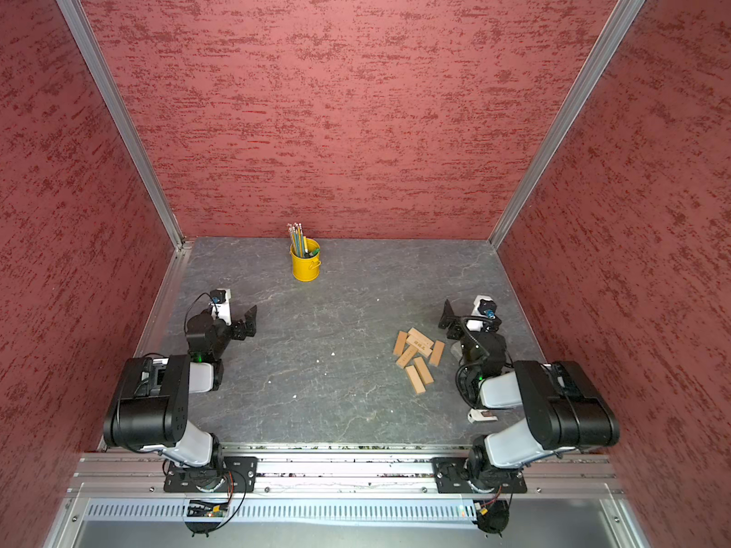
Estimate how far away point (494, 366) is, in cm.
69.8
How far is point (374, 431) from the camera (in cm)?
82.0
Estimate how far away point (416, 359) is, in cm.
93.3
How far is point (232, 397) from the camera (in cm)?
86.9
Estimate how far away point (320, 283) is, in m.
1.113
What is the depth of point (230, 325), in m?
0.838
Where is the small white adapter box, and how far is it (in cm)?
(474, 415), 82.3 cm
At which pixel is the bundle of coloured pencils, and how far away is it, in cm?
(300, 245), 105.3 cm
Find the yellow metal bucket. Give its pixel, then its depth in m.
(305, 268), 1.063 m
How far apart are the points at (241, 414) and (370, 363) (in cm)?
36.9
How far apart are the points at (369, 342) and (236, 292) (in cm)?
45.6
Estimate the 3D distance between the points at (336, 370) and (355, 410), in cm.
11.9
